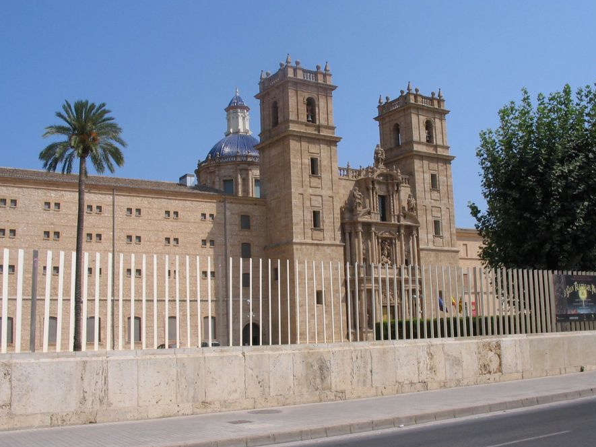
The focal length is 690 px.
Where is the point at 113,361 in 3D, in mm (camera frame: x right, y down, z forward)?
(-3140, 2344, 11672)

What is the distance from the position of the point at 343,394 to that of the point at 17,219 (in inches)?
1338

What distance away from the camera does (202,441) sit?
9639mm

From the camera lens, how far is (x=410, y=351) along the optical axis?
15.6 meters

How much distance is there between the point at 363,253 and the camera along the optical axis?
51.6 metres

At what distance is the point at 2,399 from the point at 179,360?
2988mm

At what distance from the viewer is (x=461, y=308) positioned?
17268 millimetres

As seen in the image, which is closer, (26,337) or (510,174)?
(510,174)

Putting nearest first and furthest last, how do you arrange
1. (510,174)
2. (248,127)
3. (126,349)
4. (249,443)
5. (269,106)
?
(249,443) → (126,349) → (510,174) → (269,106) → (248,127)

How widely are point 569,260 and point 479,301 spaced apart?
32.5 feet

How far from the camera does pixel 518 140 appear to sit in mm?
26444

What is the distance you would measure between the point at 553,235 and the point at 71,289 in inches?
733

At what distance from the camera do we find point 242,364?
13.0 metres

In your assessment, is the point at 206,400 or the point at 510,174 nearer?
the point at 206,400

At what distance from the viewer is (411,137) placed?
56249mm

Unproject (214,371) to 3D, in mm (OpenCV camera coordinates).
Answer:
(-1551, 2757, 12722)

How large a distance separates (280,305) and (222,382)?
1854mm

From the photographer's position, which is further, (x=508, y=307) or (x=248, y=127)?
(x=248, y=127)

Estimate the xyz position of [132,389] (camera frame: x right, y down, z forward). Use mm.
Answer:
(-2861, 2867, 11837)

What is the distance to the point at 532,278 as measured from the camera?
1834 centimetres

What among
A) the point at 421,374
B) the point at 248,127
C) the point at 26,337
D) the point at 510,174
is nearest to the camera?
the point at 421,374

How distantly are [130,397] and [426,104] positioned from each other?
5012 centimetres

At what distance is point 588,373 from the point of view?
19255 mm
